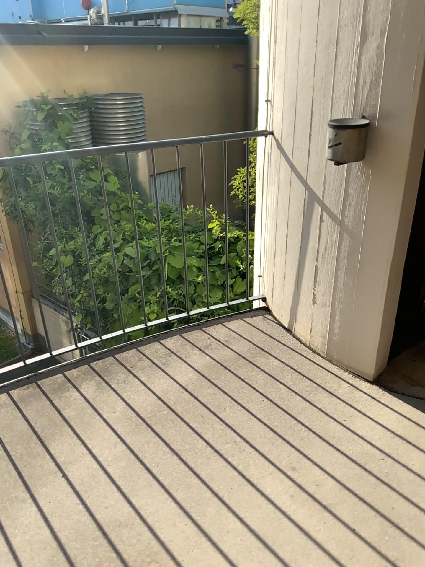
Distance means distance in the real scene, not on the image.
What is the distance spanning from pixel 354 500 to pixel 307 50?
1.79 m

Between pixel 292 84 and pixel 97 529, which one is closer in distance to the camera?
pixel 97 529

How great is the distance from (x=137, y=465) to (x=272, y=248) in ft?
4.37

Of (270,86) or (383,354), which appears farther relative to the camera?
(270,86)

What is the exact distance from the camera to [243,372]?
2.29 m

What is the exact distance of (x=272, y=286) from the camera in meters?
2.66

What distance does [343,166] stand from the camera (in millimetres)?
1989

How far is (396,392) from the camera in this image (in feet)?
7.05

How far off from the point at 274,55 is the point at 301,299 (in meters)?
1.20

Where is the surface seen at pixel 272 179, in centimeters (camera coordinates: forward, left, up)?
(248, -31, 54)

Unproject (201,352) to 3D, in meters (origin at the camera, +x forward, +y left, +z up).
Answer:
(2.44, 0.06, -0.36)

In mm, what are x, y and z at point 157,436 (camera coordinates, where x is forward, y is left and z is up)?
(1923, 230, -631)

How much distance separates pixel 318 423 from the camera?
6.51 ft

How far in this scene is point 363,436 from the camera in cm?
192

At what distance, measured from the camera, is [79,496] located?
167 centimetres

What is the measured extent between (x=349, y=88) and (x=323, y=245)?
0.69m

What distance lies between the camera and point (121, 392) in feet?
7.12

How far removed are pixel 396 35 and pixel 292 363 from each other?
1462 millimetres

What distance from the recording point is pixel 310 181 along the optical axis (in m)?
2.19

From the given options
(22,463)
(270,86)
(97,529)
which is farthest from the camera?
(270,86)

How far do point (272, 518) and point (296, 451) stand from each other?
1.04 feet

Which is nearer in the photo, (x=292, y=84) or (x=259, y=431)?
(x=259, y=431)

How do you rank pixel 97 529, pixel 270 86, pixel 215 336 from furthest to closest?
pixel 215 336 > pixel 270 86 > pixel 97 529
